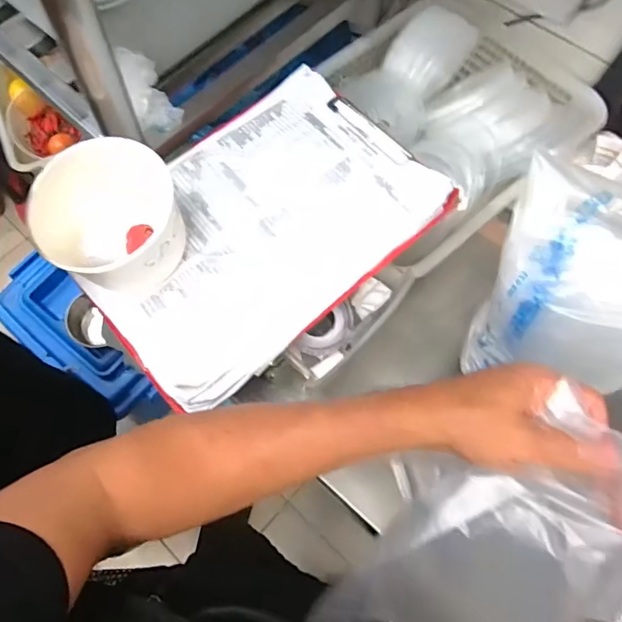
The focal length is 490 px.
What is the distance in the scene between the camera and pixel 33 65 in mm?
523

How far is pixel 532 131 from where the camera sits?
0.635 m

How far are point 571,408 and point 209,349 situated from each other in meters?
0.277

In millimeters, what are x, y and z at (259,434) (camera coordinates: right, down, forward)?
(-35, 82, 329)

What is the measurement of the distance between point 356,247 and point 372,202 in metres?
0.051

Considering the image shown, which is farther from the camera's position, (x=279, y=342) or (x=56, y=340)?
(x=56, y=340)

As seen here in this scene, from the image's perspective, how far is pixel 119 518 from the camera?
12.15 inches

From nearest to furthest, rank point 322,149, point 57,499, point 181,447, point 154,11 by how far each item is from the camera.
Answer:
point 57,499 → point 181,447 → point 154,11 → point 322,149

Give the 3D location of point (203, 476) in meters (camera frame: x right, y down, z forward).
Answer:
(-0.070, 0.107, 0.316)

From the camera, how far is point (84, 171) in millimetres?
393

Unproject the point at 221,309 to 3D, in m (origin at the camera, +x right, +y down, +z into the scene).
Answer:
(-0.084, -0.002, 0.453)

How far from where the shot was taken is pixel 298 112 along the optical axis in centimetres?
53.7

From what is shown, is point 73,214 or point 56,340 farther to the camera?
point 56,340

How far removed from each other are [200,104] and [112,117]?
120 millimetres

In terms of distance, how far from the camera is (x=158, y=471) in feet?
0.996

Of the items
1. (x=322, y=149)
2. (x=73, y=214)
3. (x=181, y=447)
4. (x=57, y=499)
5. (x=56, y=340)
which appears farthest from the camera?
(x=56, y=340)

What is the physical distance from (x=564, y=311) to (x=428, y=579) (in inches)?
10.61

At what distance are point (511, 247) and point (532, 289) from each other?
0.119 feet

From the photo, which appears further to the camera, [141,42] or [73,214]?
[141,42]

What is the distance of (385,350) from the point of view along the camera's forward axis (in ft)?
2.184

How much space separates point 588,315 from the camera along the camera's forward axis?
0.379 meters

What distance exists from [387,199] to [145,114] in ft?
0.857

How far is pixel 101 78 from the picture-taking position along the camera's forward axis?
39.5 cm
